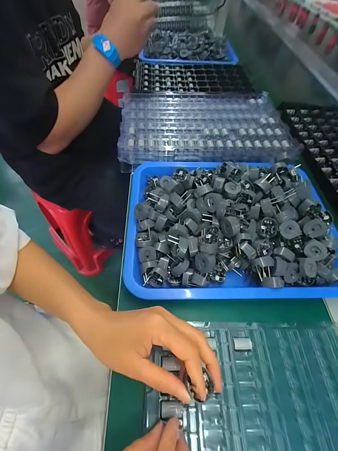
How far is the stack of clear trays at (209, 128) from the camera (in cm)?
48.4
